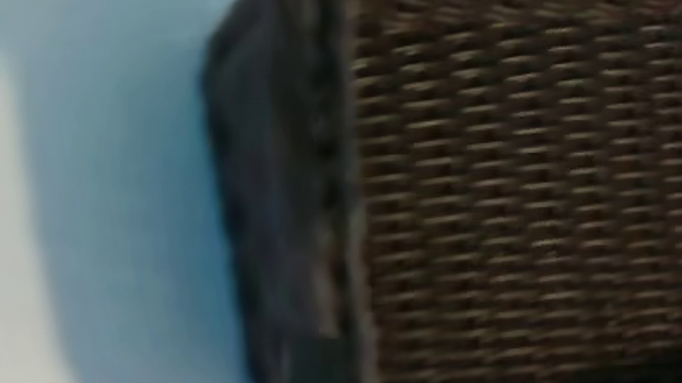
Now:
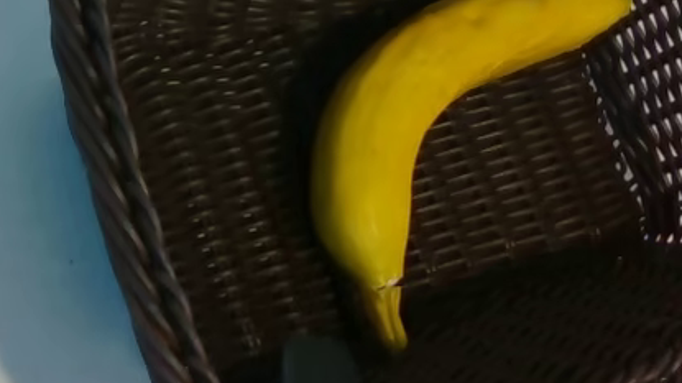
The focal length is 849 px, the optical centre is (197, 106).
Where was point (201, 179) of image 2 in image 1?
moved
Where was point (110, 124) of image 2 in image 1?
moved
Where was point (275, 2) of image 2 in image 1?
moved
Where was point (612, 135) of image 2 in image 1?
out of view
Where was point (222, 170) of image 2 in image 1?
moved
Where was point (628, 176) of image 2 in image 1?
out of view
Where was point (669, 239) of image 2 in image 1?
out of view
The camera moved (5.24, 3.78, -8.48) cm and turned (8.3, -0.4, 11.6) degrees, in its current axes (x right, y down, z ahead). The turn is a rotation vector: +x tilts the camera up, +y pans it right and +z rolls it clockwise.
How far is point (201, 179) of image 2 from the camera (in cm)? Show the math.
Same point in image 1: it moved, so can't triangulate
Depth by eye ~ 12.6 cm
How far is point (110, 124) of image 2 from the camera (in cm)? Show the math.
Same point in image 1: it moved, so can't triangulate
Depth by eye ~ 9.8 cm
